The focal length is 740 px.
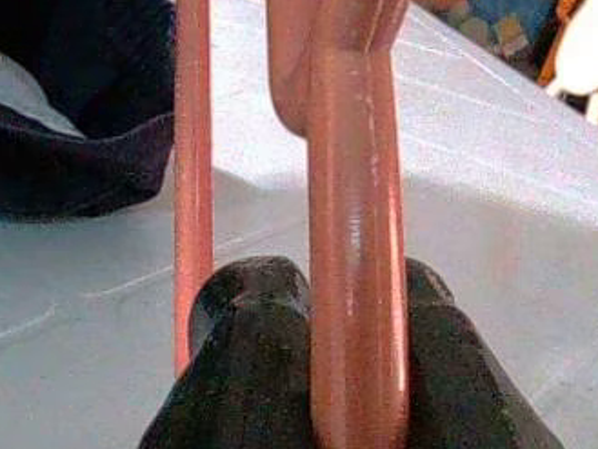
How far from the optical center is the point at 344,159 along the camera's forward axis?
0.227 ft

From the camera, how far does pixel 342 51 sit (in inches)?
2.88

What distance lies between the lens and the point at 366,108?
0.233ft

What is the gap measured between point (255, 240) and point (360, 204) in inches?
7.51

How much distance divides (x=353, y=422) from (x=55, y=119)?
19.1cm

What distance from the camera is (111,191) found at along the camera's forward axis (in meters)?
0.234

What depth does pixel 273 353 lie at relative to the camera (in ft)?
0.224

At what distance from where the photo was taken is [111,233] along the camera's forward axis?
0.780 ft

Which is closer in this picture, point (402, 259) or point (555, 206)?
point (402, 259)

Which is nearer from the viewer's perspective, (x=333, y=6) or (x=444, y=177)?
(x=333, y=6)

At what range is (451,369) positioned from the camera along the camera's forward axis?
6.9 centimetres

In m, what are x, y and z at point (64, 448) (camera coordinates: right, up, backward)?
(-0.052, -0.049, -0.156)

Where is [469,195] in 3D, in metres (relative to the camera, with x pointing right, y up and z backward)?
(0.076, 0.012, -0.333)

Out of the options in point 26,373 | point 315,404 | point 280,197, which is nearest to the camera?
point 315,404

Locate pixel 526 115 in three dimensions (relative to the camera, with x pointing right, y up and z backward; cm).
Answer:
(13.8, 6.6, -46.1)

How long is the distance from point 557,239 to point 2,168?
21.7cm

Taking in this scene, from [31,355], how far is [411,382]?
138 millimetres

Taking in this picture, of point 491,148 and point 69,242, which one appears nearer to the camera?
point 69,242

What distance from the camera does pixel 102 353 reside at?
18.7cm

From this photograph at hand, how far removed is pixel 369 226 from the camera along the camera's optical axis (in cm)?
6.7

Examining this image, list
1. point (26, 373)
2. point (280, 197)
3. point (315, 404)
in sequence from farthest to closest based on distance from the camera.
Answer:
point (280, 197)
point (26, 373)
point (315, 404)

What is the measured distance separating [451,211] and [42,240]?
6.69 inches
